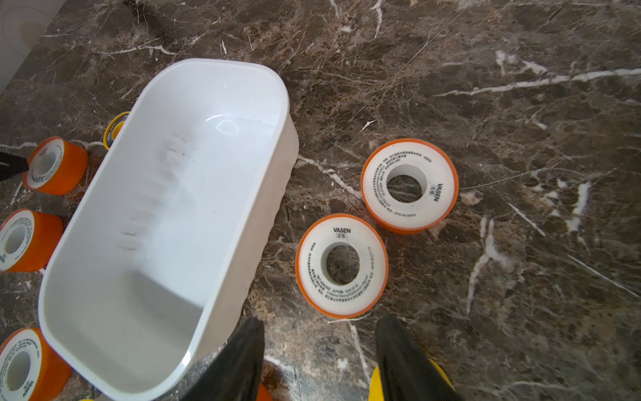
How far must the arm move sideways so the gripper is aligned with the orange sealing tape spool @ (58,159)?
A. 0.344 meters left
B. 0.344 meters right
A
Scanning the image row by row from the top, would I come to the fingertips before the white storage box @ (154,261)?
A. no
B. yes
A
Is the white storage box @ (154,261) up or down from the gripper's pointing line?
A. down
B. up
A
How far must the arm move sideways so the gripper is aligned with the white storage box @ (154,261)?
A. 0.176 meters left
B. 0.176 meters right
A
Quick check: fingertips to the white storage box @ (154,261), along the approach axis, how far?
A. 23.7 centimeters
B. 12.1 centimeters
B
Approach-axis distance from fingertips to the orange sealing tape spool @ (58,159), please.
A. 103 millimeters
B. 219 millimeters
B
